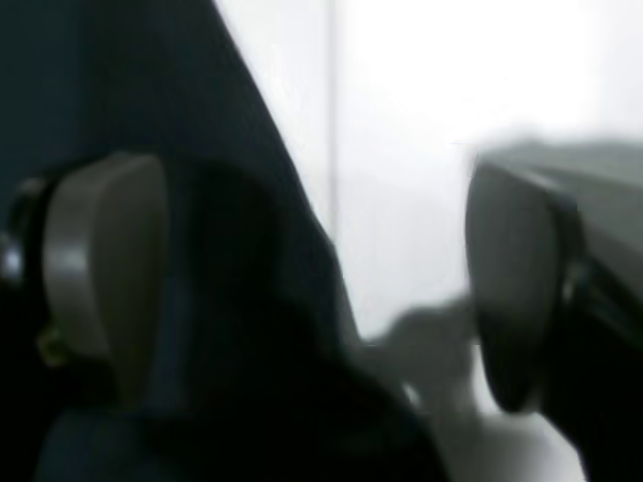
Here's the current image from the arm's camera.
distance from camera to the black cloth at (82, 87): 0.14 meters
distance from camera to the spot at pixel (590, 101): 0.12 meters
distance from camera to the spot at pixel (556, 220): 0.08 meters
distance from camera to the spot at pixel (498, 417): 0.14 meters
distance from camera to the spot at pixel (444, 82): 0.13 meters
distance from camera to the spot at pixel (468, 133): 0.13 meters
